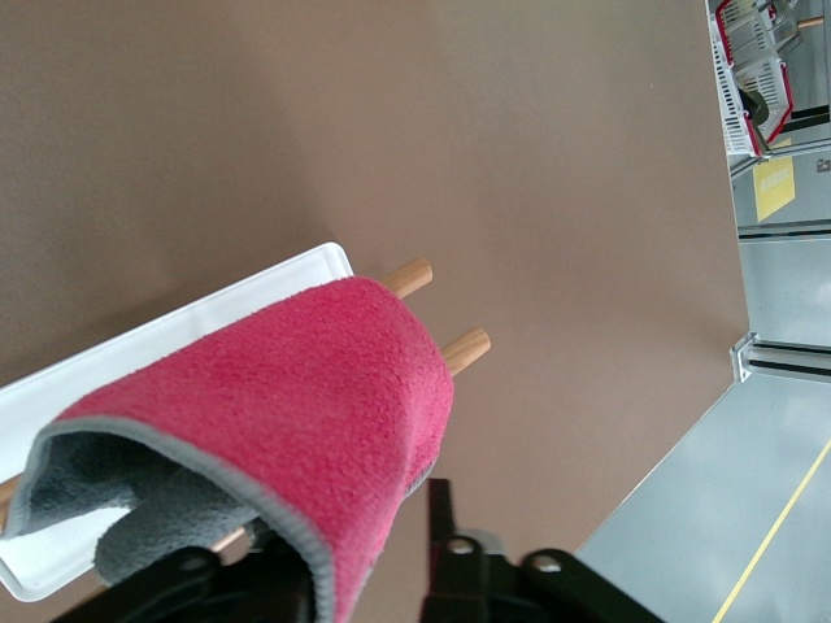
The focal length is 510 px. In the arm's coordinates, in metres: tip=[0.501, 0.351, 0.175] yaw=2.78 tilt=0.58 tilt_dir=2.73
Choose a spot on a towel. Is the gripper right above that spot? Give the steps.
Towel: at (299, 418)
Going straight down, the gripper lands at: (246, 393)
Error right in the image ≈ -0.037 m (measured parallel to the ground, though from here the point appears right of the landing spot)
Error up in the image ≈ 0.043 m (measured parallel to the ground, though from here the point appears below the landing spot)
Image right, in the arm's axes = (cos(yaw), sin(yaw)) = (cos(2.78), sin(2.78)) = (-0.935, 0.354)
Image up, in the arm's axes = (-sin(yaw), cos(yaw)) = (-0.354, -0.935)
Move = error right × image right + error up × image up = -0.037 × (-0.935, 0.354) + 0.043 × (-0.354, -0.935) = (0.019, -0.053) m
New position = tip + move = (0.501, 0.351) + (0.019, -0.053) = (0.520, 0.298) m
Length of the move = √(0.019² + (-0.053)²) = 0.056 m
Lined up (within 0.02 m)? 0.056 ≥ 0.02, so no
